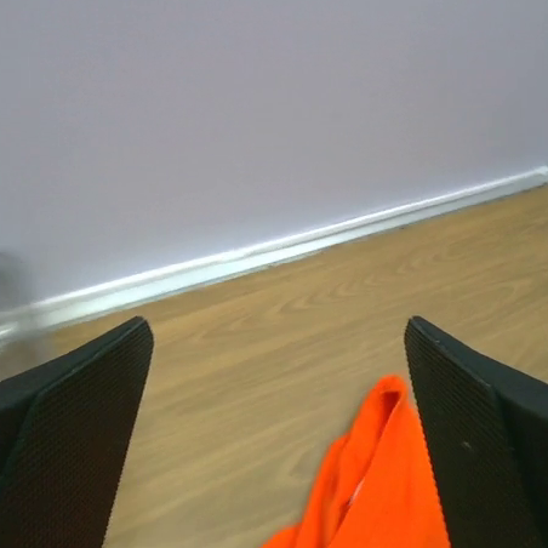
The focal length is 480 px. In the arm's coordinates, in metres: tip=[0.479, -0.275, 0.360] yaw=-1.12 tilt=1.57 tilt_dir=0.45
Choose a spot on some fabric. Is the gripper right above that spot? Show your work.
Fabric: pixel (374, 502)
Spot straight below the gripper: (265, 531)
Offset right in the picture ≈ 0.095 m
Offset up in the picture ≈ 0.020 m
Picture right, in the arm's axes = (cos(yaw), sin(yaw)) = (cos(-1.12), sin(-1.12)) = (0.436, -0.900)
Picture up, in the arm's axes = (-sin(yaw), cos(yaw)) = (0.900, 0.436)
Move = offset right × picture right + offset up × picture up = 0.095 × (0.436, -0.900) + 0.020 × (0.900, 0.436) = (0.059, -0.077) m
Target = tip + move = (0.479, -0.275) + (0.059, -0.077) = (0.538, -0.352) m
Distance to move = √(0.059² + (-0.077)²) = 0.097 m
Lined up (within 0.02 m)? 0.097 ≥ 0.02, so no
